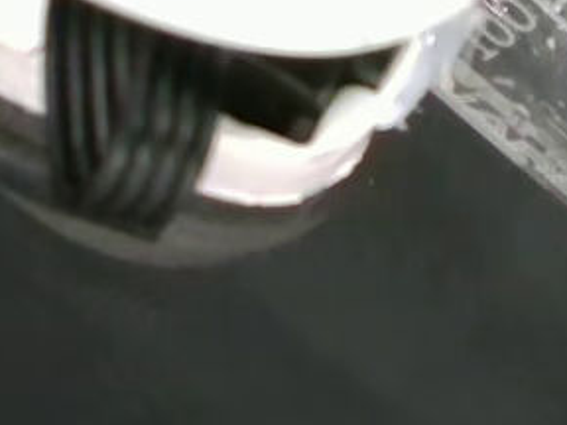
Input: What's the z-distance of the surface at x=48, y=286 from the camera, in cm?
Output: 24.3
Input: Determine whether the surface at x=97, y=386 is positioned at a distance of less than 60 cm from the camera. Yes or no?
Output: Yes.
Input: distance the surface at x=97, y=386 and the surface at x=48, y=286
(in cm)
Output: 2.3
